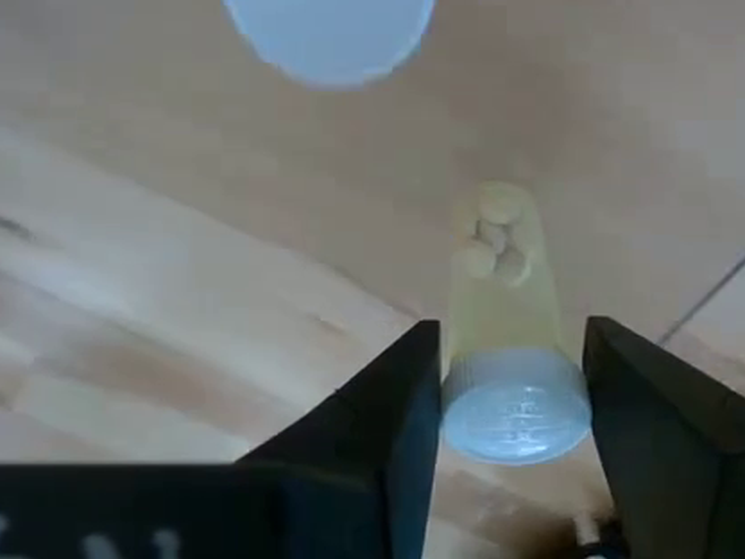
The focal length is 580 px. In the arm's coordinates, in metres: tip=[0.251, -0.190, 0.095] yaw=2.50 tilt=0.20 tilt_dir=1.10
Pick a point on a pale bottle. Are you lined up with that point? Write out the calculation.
Pale bottle: pixel (505, 350)
Spot straight below the gripper: (511, 344)
Offset right in the picture ≈ -0.003 m
Offset up in the picture ≈ 0.007 m
Picture right, in the arm's axes = (cos(yaw), sin(yaw)) = (cos(2.50), sin(2.50)) = (-0.801, 0.598)
Picture up, in the arm's axes = (-sin(yaw), cos(yaw)) = (-0.598, -0.801)
Move = offset right · picture right + offset up · picture up = -0.003 · (-0.801, 0.598) + 0.007 · (-0.598, -0.801) = (-0.002, -0.007) m
New position = tip + move = (0.251, -0.190) + (-0.002, -0.007) = (0.249, -0.197) m
Distance to move = √((-0.002)² + (-0.007)²) = 0.007 m
Lined up (within 0.02 m)? 0.007 < 0.02, so yes
